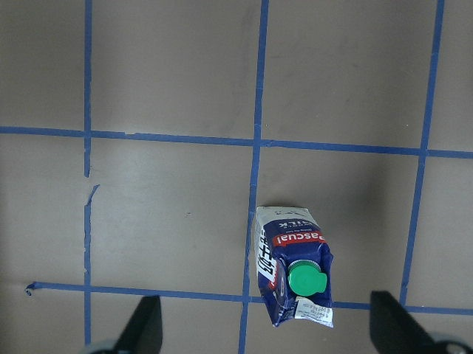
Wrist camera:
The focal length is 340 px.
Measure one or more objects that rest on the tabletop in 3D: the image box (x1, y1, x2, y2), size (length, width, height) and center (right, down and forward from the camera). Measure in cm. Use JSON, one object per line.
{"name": "blue milk carton", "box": [254, 206, 333, 327], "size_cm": [7.6, 7.1, 20.1], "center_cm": [5.8, 8.4, 40.8]}

